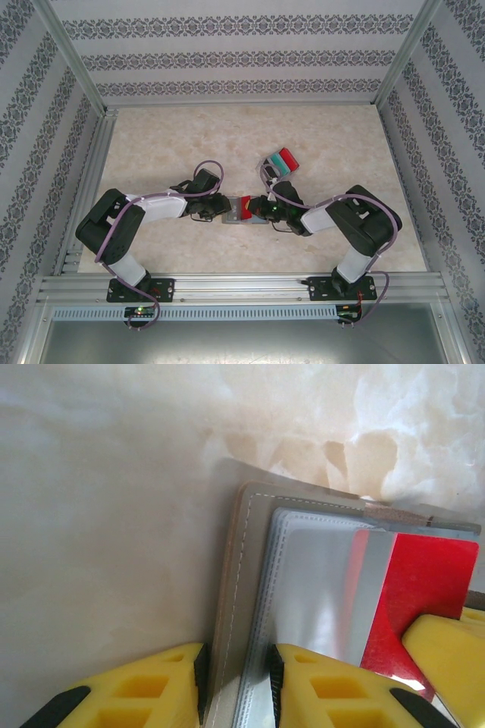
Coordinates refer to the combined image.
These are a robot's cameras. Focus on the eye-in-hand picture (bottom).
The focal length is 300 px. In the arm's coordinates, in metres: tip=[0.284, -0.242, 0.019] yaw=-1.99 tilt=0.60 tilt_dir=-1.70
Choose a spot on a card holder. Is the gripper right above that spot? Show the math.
Card holder: at (250, 592)
Going straight down, the gripper lands at: (239, 657)
Gap right in the image ~ 0.003 m
Gap up in the image ~ 0.022 m
Image right, in the arm's axes = (cos(yaw), sin(yaw)) = (cos(-1.99), sin(-1.99)) = (-0.407, -0.913)
Image up, in the arm's axes = (-sin(yaw), cos(yaw)) = (0.913, -0.407)
Move = gap right * image right + gap up * image up = 0.003 * (-0.407, -0.913) + 0.022 * (0.913, -0.407) = (0.019, -0.012) m
New position = tip + move = (0.284, -0.242) + (0.019, -0.012) = (0.303, -0.254) m
Distance to move = sqrt(0.019**2 + (-0.012)**2) = 0.022 m
Lined up (within 0.02 m)? 0.022 >= 0.02, so no
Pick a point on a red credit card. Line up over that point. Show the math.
Red credit card: at (428, 588)
Going straight down, the gripper lands at: (239, 657)
Gap right in the image ~ 0.076 m
Gap up in the image ~ 0.012 m
Image right, in the arm's axes = (cos(yaw), sin(yaw)) = (cos(-1.99), sin(-1.99)) = (-0.407, -0.913)
Image up, in the arm's axes = (-sin(yaw), cos(yaw)) = (0.913, -0.407)
Move = gap right * image right + gap up * image up = 0.076 * (-0.407, -0.913) + 0.012 * (0.913, -0.407) = (-0.020, -0.074) m
New position = tip + move = (0.284, -0.242) + (-0.020, -0.074) = (0.264, -0.316) m
Distance to move = sqrt((-0.020)**2 + (-0.074)**2) = 0.077 m
Lined up before the move (within 0.02 m)? 0.077 >= 0.02, so no
